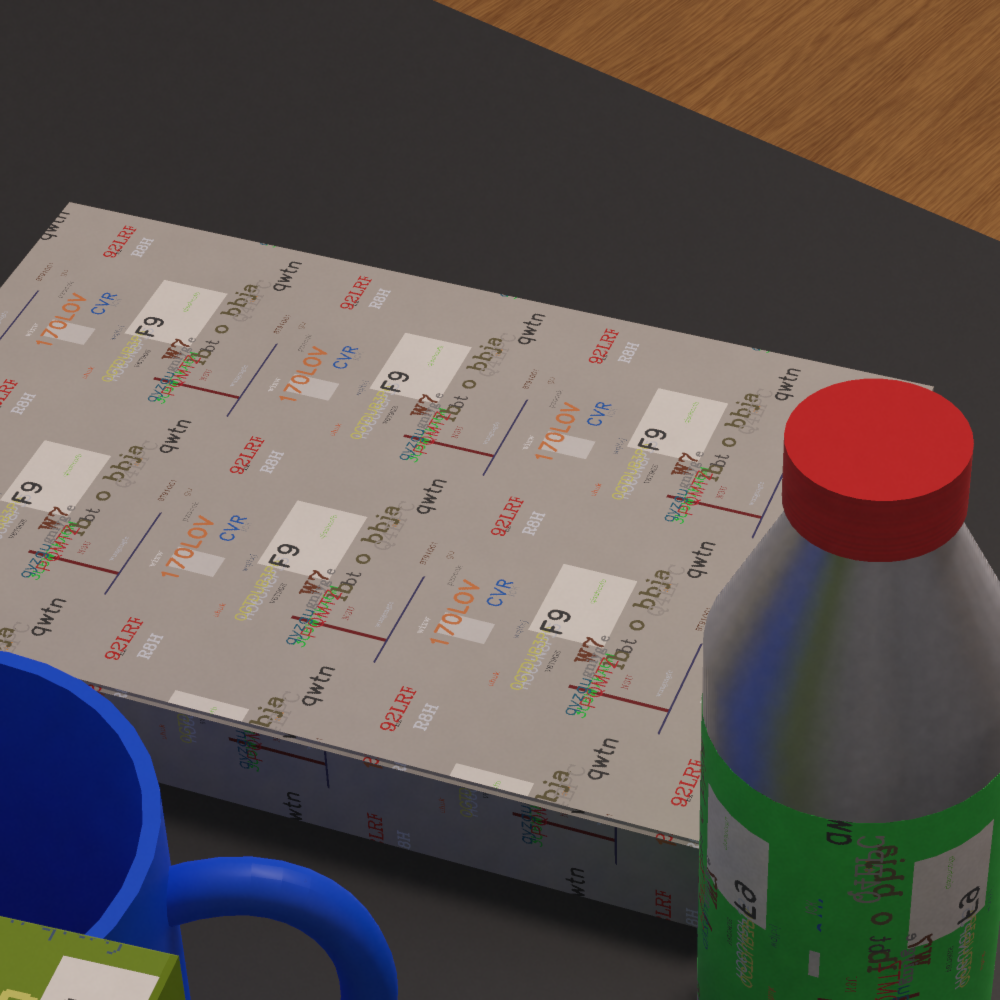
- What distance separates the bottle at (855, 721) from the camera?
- Looks like 51.4 cm.
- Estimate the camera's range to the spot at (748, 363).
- About 71.8 cm.
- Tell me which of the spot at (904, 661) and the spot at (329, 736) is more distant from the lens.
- Farther: the spot at (329, 736)
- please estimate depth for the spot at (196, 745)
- It's about 64.6 cm away.
